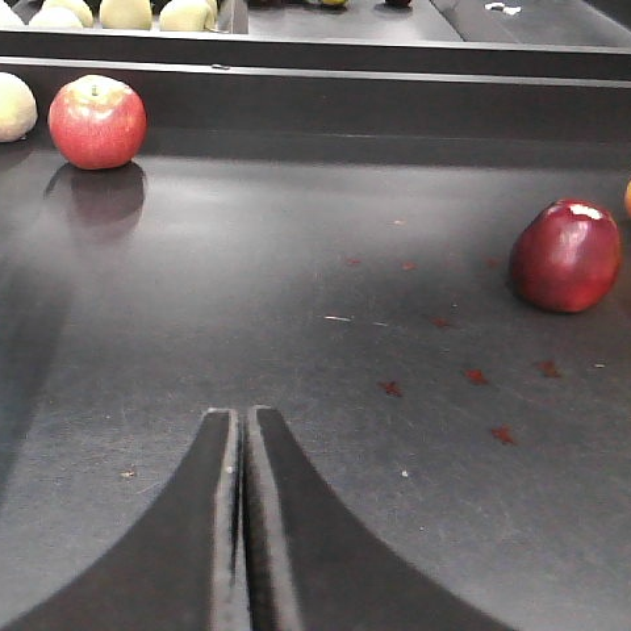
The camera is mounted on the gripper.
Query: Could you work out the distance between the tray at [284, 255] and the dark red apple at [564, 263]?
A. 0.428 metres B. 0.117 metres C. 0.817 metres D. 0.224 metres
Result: D
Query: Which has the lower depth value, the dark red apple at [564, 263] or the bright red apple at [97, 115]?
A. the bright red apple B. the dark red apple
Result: B
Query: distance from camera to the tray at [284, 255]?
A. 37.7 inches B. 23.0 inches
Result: B
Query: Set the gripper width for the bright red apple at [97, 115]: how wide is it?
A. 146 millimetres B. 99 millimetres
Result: B
